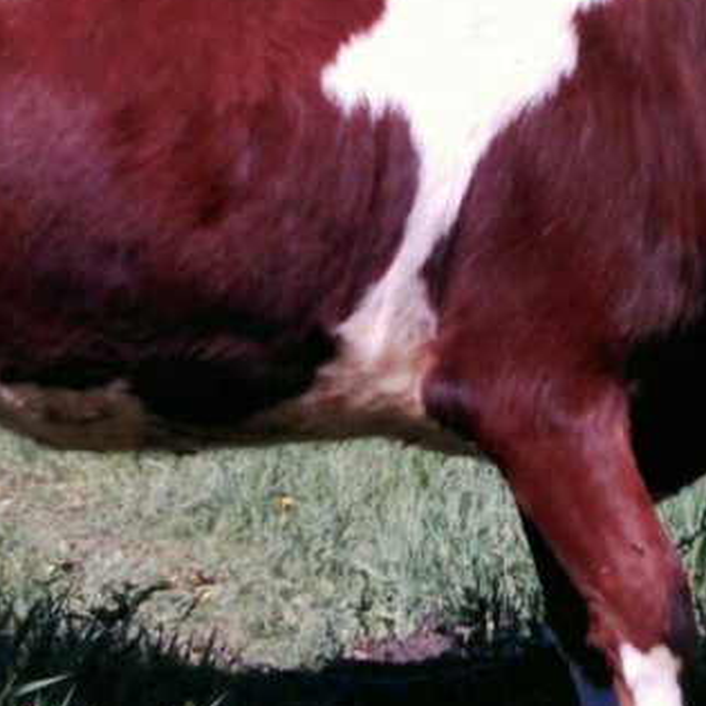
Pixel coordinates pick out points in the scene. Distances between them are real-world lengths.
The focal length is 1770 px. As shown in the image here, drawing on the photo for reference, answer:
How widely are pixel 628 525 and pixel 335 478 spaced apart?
2.60 m

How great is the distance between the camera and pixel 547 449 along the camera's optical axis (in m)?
2.99

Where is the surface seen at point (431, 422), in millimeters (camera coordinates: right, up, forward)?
(139, -123, 3136)

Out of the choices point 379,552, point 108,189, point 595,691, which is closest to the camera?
point 108,189

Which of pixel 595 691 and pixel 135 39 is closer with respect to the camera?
pixel 135 39

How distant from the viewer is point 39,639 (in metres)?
3.67

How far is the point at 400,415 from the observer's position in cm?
315

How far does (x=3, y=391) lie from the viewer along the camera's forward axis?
303 cm

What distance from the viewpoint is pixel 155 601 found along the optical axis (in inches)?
186

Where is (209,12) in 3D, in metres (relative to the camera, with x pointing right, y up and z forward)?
(-0.24, 0.58, 2.99)

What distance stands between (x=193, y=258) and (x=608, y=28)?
2.77 ft

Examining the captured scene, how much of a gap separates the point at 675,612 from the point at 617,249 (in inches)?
24.3

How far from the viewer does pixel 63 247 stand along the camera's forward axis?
2898 millimetres

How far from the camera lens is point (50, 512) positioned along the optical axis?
5660 mm

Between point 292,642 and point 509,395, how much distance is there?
5.40ft

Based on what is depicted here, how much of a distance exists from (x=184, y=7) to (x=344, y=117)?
0.33 meters

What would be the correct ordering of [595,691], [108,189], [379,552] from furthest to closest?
[379,552]
[595,691]
[108,189]

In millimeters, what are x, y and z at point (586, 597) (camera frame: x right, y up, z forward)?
(392, -411, 2983)

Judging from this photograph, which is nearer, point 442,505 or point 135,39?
point 135,39

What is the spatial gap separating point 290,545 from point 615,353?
7.12 ft

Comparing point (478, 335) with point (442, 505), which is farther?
point (442, 505)

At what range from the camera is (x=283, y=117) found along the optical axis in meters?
2.93

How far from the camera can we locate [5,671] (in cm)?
359
